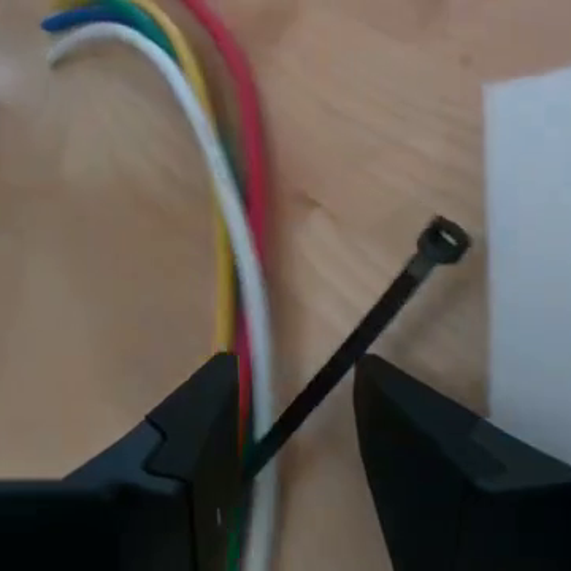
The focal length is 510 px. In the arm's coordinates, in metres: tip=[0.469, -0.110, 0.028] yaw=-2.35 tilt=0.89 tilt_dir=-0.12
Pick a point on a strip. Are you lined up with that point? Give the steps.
Strip: pixel (351, 340)
Spot straight below the gripper: (311, 377)
Offset right in the image ≈ 0.012 m
Offset up in the image ≈ 0.006 m
Image right, in the arm's axes = (cos(yaw), sin(yaw)) = (cos(-2.35), sin(-2.35)) = (-0.703, -0.711)
Image up, in the arm's axes = (-sin(yaw), cos(yaw)) = (0.711, -0.703)
Move = offset right · image right + offset up · image up = 0.012 · (-0.703, -0.711) + 0.006 · (0.711, -0.703) = (-0.004, -0.013) m
New position = tip + move = (0.469, -0.110) + (-0.004, -0.013) = (0.465, -0.123) m
Length of the move = √((-0.004)² + (-0.013)²) = 0.014 m
Lined up (within 0.02 m)? 0.014 < 0.02, so yes
